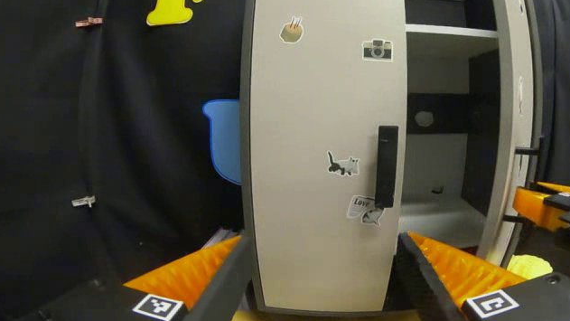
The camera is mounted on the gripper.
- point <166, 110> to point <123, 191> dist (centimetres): 39.9
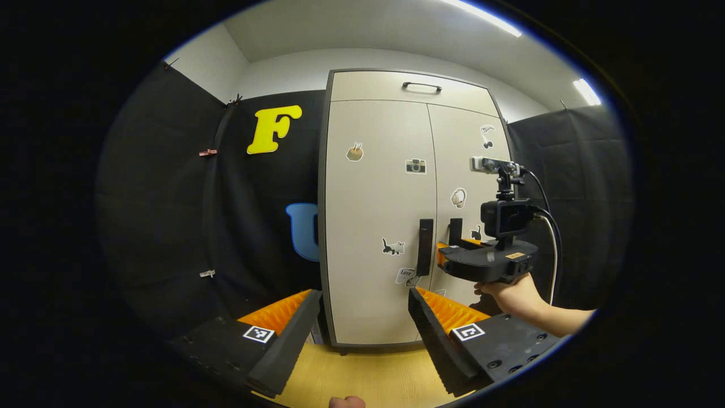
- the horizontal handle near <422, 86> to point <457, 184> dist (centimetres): 34.5
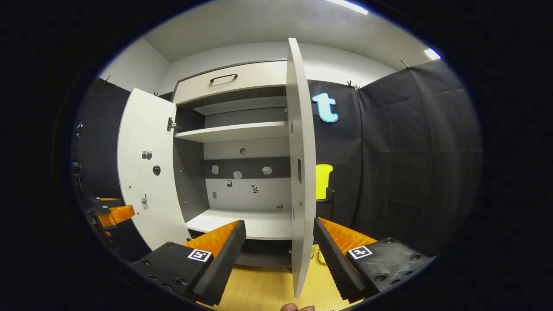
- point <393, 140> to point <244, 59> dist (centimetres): 154.3
